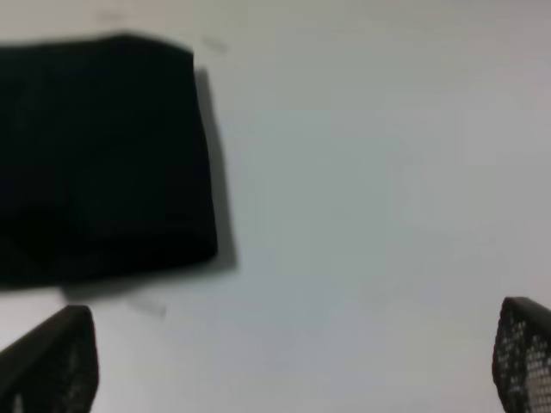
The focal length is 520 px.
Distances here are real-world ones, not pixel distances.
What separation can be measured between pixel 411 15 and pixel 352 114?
0.160 meters

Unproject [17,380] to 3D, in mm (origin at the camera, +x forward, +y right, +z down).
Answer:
(93, -46, 31)

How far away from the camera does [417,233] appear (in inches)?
15.92

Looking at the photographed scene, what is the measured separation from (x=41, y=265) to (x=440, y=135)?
0.342m

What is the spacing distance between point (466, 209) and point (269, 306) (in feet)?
0.570

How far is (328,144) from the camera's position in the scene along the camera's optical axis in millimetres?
462

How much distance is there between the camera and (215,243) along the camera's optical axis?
407mm

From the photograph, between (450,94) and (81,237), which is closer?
(81,237)

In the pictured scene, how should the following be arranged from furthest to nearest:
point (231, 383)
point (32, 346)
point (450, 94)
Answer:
point (450, 94), point (231, 383), point (32, 346)

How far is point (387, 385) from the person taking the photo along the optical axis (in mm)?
341

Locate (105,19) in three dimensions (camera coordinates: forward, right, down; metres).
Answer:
(0.577, -0.187, -0.205)

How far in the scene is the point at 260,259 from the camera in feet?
1.301

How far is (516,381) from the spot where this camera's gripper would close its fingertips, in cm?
5.1

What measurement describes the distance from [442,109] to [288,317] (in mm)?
246

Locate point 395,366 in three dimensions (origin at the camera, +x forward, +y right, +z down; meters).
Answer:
(0.348, 0.078, 0.105)

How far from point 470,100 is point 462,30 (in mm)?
103

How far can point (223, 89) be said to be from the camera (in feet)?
1.668

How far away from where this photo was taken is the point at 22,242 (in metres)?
0.400

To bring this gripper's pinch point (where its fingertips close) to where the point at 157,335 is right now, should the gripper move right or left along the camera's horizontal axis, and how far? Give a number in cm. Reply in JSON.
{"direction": "left", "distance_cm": 8.6}

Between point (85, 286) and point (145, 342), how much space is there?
0.069 meters

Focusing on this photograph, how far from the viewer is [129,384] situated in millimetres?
348

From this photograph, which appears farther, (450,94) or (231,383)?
(450,94)

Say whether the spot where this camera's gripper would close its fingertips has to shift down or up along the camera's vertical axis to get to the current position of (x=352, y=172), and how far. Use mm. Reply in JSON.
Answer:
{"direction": "up", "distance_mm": 59}

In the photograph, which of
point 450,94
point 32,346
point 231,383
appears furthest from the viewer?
point 450,94

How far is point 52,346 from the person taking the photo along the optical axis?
105mm

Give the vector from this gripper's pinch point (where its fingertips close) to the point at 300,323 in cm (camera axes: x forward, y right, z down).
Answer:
(24.6, 1.3, 5.1)
